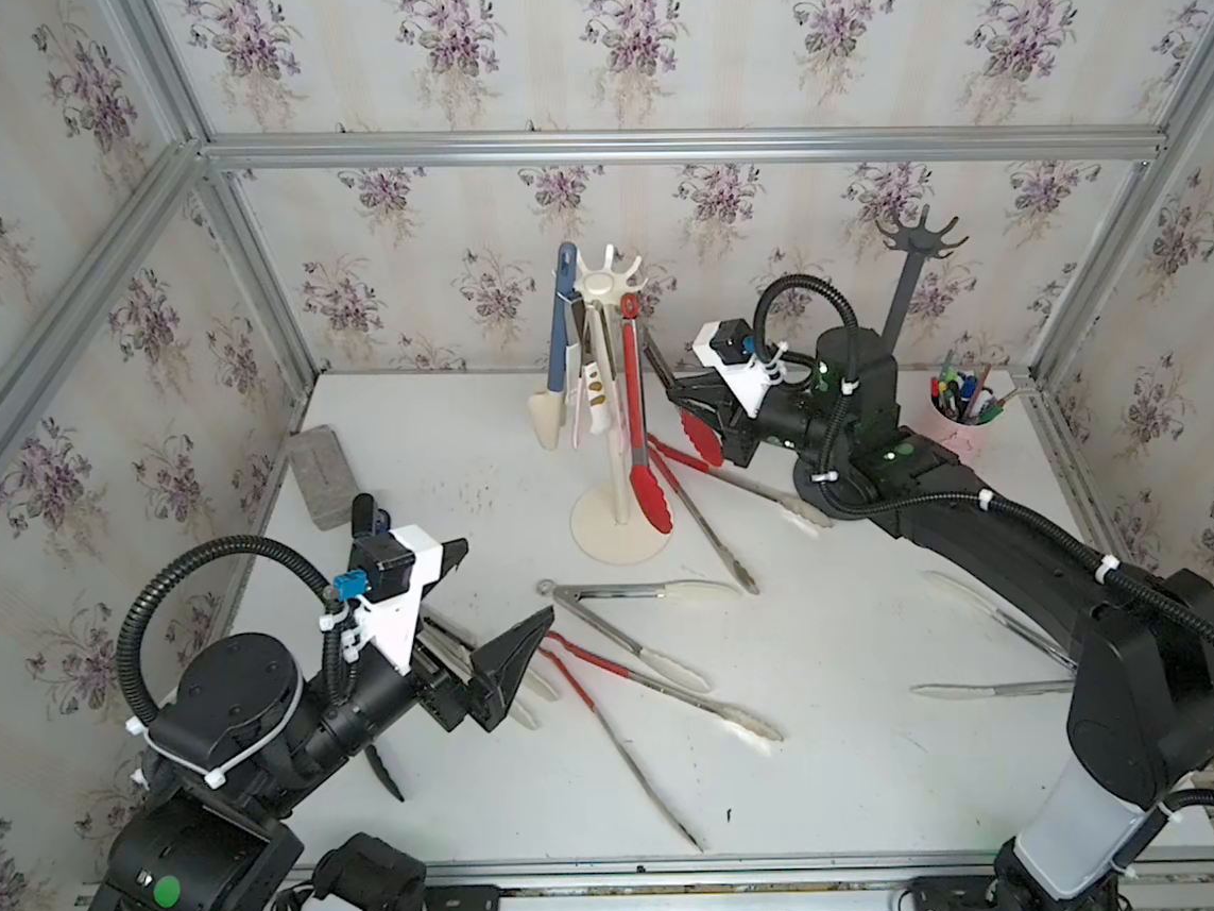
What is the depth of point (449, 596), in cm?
97.6
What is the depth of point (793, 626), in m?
0.967
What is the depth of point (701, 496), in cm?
108.5
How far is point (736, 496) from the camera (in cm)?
108.6
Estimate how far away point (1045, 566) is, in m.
0.526
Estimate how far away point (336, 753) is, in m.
0.479
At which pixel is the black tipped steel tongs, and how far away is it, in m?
(375, 757), 0.826 m
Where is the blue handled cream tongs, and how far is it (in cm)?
(543, 412), 86.7 cm
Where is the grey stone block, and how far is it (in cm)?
(328, 486), 105.1 cm
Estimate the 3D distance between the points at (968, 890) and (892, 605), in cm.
31.8
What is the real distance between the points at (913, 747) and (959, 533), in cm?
40.2
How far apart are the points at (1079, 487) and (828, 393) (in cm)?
67.5
